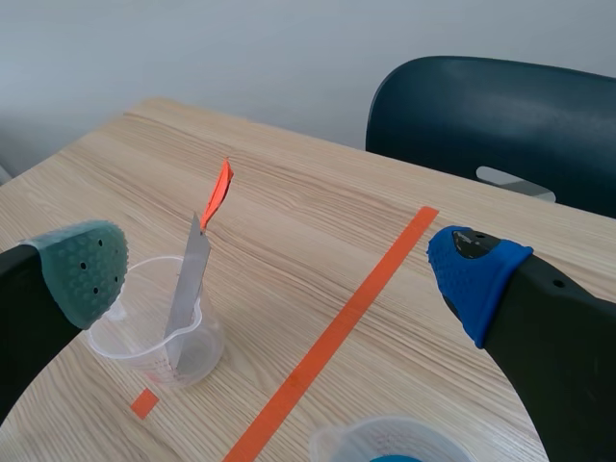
Does the surface at <182, 68> fall at a range of less than 200 cm from the camera?
A. No B. Yes
B.
Report the depth value at the surface at <292, 442>.
A. 52.6 cm B. 96.4 cm C. 15.6 cm D. 28.7 cm
D.
What depth does the camera see the surface at <264, 319> at?
A. 36.9 cm B. 21.8 cm
A.
Which one is farther, camera-wise: the surface at <245, 337> or the surface at <460, 423>?
A. the surface at <460, 423> B. the surface at <245, 337>
B.
Checking: how far is the surface at <148, 358> from the surface at <319, 19>?
A. 48.2 cm B. 156.1 cm C. 86.8 cm
C.
distance from camera to the surface at <319, 19>?
A. 60.4 cm B. 131.1 cm C. 89.0 cm
C.
How far is the surface at <148, 358> from me, looking through this camera?
A. 57.6 cm B. 26.9 cm
B.
What's the straight distance from the surface at <245, 337> over to the surface at <460, 423>?
A. 12.8 cm B. 19.6 cm
B.
